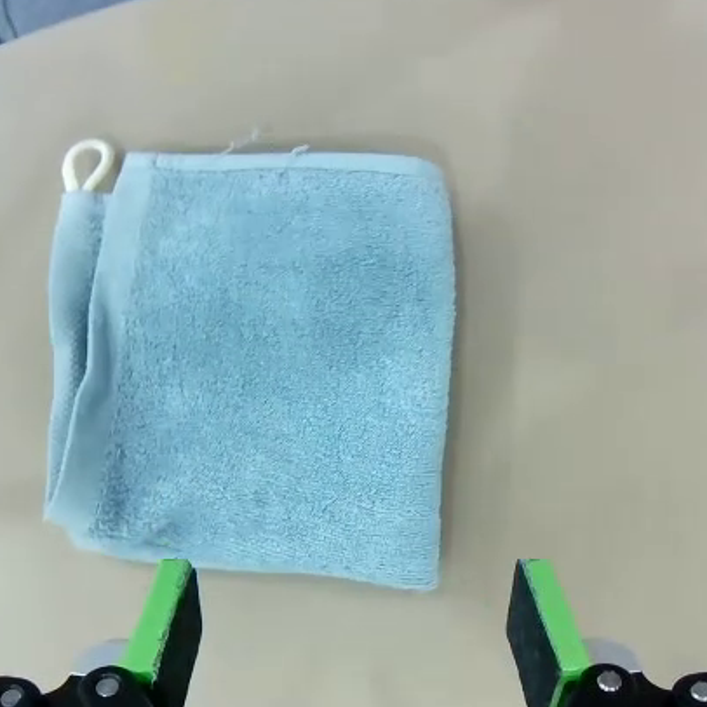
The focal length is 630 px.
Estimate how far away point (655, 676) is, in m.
0.258
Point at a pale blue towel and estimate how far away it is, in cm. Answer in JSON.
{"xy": [255, 303], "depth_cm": 26.9}
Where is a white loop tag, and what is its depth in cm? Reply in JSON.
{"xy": [100, 147], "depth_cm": 27.4}
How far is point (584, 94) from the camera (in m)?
0.228
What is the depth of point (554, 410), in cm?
25.1
